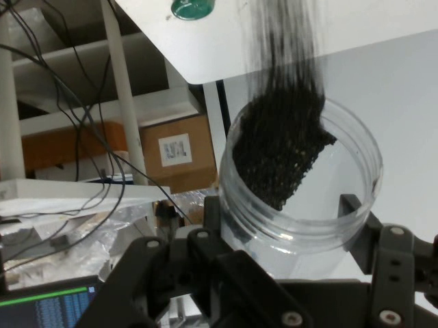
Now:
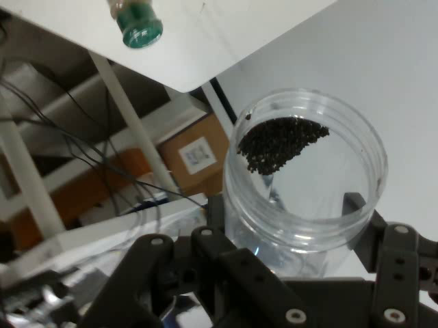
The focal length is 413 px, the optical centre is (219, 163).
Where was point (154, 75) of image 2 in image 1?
[170, 56]
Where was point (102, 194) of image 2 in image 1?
[68, 156]
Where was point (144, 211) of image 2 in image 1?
[109, 185]
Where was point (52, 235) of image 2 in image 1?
[12, 178]
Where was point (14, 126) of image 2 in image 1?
[10, 57]
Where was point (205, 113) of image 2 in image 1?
[197, 112]
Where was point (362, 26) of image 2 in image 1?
[371, 82]
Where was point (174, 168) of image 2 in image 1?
[148, 155]
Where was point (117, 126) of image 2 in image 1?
[107, 94]
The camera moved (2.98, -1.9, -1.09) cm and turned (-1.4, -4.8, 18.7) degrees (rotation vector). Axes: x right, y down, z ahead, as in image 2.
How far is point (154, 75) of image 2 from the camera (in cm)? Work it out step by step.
Match in image 1: (170, 56)
Lens distortion: small
Corrected for the turn = (170, 56) rotated by (1.4, 4.8, -18.7) degrees = (171, 62)
Parallax in x = 171 - 154 = 17 px
Pixels from centre = 171 - 219 = -48 px
Depth = (focal length * move right - pixels from centre * move ahead) / parallax = (413 * 2.98 - (-48) * (-1.09)) / 17 = (1230.74 - 52.32) / 17 = 1178.42 / 17 = 69.3 cm
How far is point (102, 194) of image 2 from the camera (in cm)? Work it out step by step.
Match in image 1: (68, 156)
Lens distortion: small
Corrected for the turn = (68, 156) rotated by (1.4, 4.8, -18.7) degrees = (110, 188)
Parallax in x = 110 - 102 = 8 px, too small to triangulate
Depth by eye ≈ 128.6 cm
